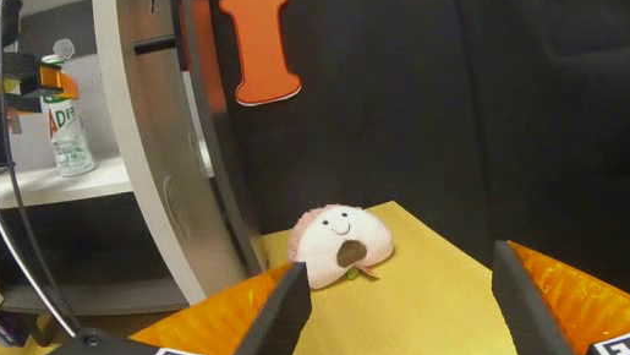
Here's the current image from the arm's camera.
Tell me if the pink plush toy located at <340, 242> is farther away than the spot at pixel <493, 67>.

No.

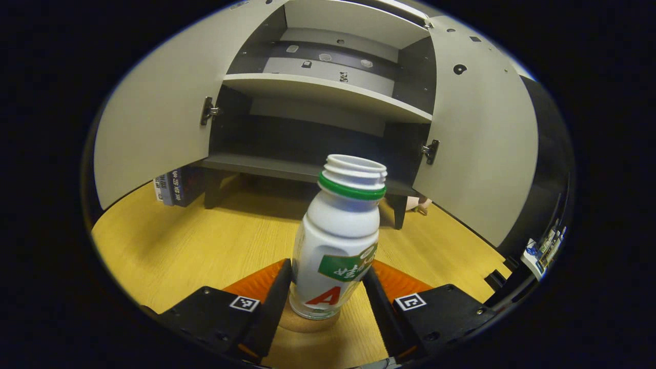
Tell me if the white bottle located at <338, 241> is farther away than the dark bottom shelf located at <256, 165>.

No.

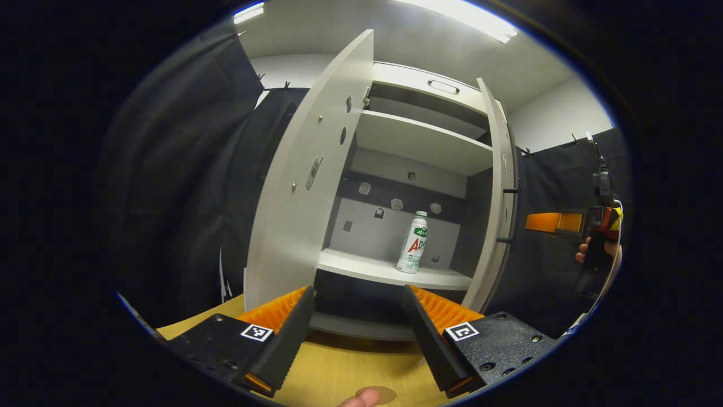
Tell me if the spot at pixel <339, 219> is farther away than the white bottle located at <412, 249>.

Yes.

